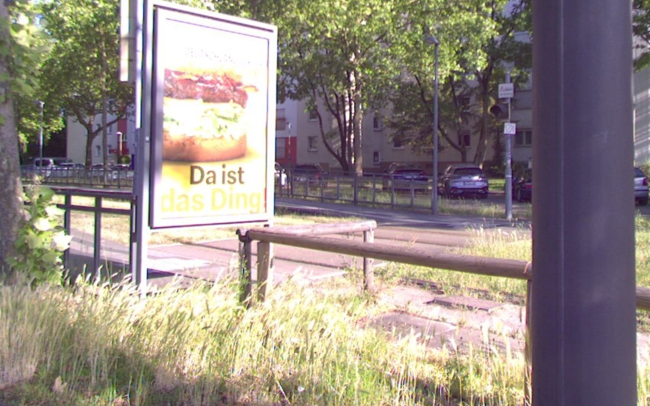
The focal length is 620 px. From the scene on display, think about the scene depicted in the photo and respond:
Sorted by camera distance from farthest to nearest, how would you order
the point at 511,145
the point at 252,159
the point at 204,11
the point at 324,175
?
the point at 511,145 → the point at 324,175 → the point at 252,159 → the point at 204,11

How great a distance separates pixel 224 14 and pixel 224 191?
64.2 inches

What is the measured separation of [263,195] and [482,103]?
1502 inches

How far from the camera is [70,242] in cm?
574

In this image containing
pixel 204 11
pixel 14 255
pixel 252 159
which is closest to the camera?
pixel 204 11

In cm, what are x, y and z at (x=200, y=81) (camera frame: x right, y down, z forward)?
(-113, -108, 565)

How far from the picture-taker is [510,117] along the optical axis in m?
43.9

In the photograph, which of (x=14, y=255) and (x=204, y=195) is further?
(x=14, y=255)

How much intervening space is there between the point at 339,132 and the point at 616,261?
121ft

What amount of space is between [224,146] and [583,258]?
5.37 metres

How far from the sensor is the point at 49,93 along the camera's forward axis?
1830 inches

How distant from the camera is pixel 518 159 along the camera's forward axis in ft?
149

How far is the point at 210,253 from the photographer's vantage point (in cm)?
973

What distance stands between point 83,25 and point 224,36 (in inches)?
1011

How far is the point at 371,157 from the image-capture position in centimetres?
5248

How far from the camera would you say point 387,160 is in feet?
174

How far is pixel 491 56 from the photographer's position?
33628mm

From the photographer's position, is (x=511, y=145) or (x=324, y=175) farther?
(x=511, y=145)

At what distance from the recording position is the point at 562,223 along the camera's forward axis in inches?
543

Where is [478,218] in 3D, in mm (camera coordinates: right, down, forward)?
(3827, 363, 15376)

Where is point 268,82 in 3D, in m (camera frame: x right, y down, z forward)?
(-0.56, -1.18, 6.19)

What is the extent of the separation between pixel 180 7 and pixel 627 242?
840cm
